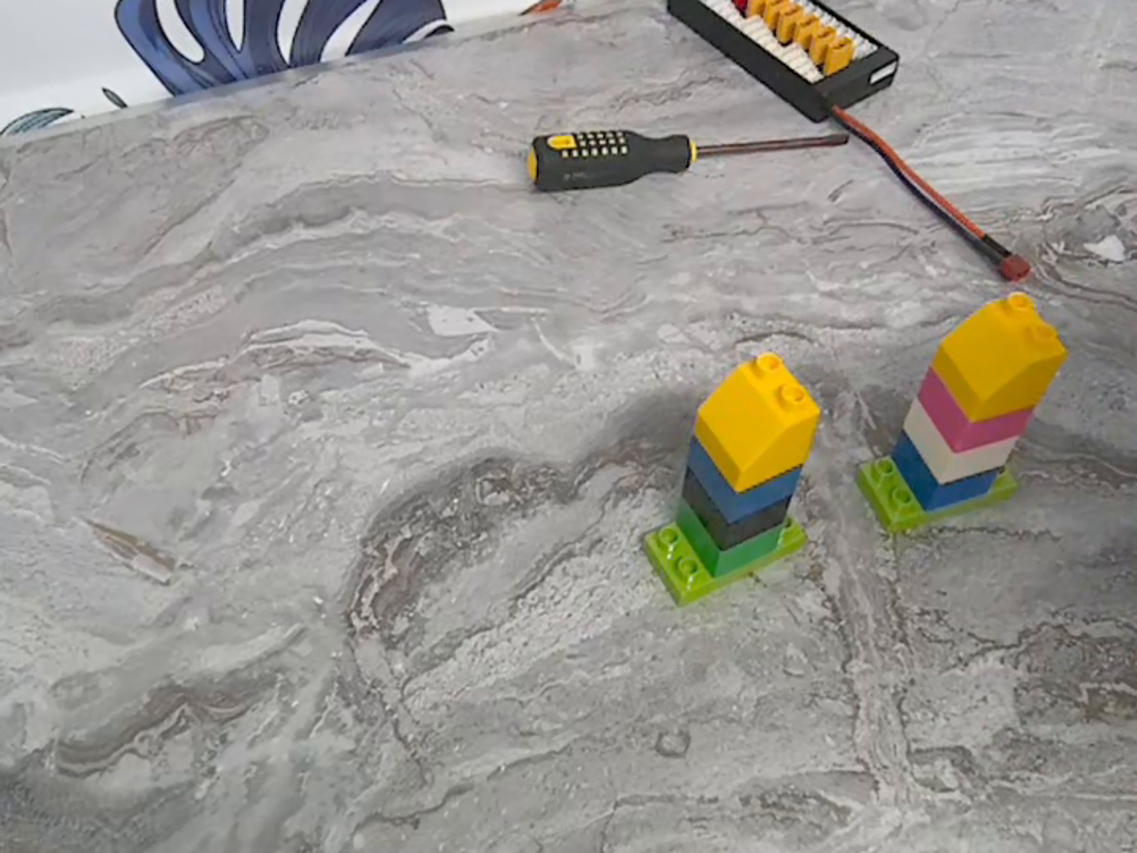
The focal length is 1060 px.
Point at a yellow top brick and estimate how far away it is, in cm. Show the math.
Pixel: (756, 418)
Endpoints: (711, 457), (806, 391)
Size in pixels = √((806 - 711)² + (457 - 391)²) = 116 px
Actual size ≈ 4.1 cm
Distance from the camera = focal length × actual size / size in pixels = 1060 × 4.1 / 116 = 37.5 cm
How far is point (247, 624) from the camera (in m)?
0.45
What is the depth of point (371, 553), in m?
0.47
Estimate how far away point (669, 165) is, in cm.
60.2
